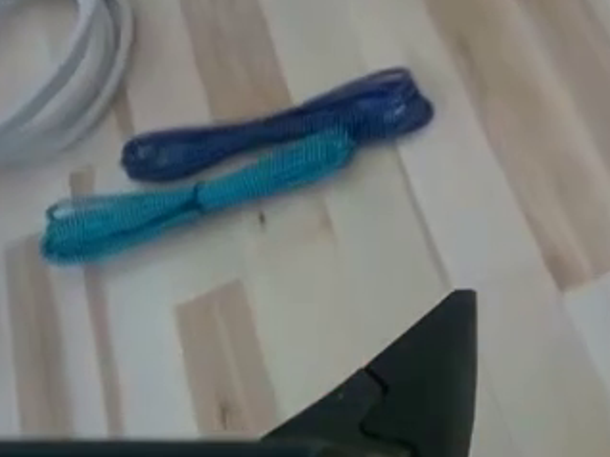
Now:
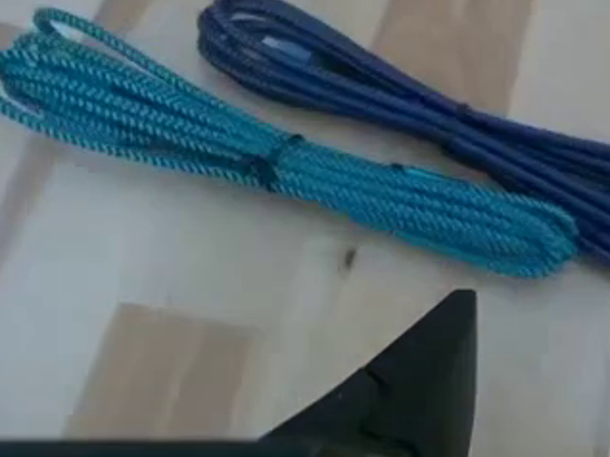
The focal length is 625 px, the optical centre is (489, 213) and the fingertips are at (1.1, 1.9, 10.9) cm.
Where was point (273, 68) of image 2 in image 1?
[172, 160]
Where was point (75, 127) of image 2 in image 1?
[99, 247]
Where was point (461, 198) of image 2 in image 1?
[288, 153]
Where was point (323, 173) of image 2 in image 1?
[222, 188]
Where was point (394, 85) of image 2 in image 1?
[232, 130]
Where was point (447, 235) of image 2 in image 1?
[293, 172]
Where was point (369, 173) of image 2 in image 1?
[242, 175]
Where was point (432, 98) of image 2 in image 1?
[253, 123]
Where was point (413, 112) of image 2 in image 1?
[247, 136]
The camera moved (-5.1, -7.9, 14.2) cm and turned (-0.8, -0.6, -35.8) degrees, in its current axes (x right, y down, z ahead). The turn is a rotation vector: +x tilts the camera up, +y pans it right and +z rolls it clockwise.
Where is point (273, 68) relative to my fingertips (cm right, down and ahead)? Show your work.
Same point in image 1: (172, 160)
Lens distortion: small
Without the rotation = (172, 160) rotated by (0.8, 0.6, 35.8) degrees = (272, -21)
Shift in y = -21 − 68 = -89 px
Pixels from centre = -21 − 213 = -234 px
Depth = (focal length × move down − pixels from centre × move ahead) / shift = (625 × (-7.9) − (-234) × 14.2) / (-89) = (-4937.5 − (-3322.8)) / (-89) = -1614.7 / (-89) = 18.1 cm
Right of the camera = (x − centre x) × depth / focal length = (273 − 489) × 18.1 / 625 = -6.3 cm
Down from the camera = (y − centre y) × depth / focal length = (68 − 213) × 18.1 / 625 = -4.2 cm
From the fingertips = (right, down, depth) − fingertips = (-6.3, -4.2, 18.1) − (1.1, 1.9, 10.9) = (-7.4, -6.1, 7.2) cm
Is that point where the fingertips would close? no
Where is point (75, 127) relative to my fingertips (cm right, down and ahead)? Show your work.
Same point in image 1: (99, 247)
Lens distortion: small
Without the rotation = (99, 247) rotated by (0.8, 0.6, 35.8) degrees = (163, 7)
Shift in y = 7 − 127 = -120 px
Pixels from centre = 7 − 213 = -206 px
Depth = (focal length × move down − pixels from centre × move ahead) / shift = (625 × (-7.9) − (-206) × 14.2) / (-120) = (-4937.5 − (-2925.2)) / (-120) = -2012.3 / (-120) = 16.8 cm
Right of the camera = (x − centre x) × depth / focal length = (75 − 489) × 16.8 / 625 = -11.1 cm
Down from the camera = (y − centre y) × depth / focal length = (127 − 213) × 16.8 / 625 = -2.3 cm
From the fingertips = (right, down, depth) − fingertips = (-11.1, -2.3, 16.8) − (1.1, 1.9, 10.9) = (-12.2, -4.2, 5.9) cm
Is that point where the fingertips would close? no
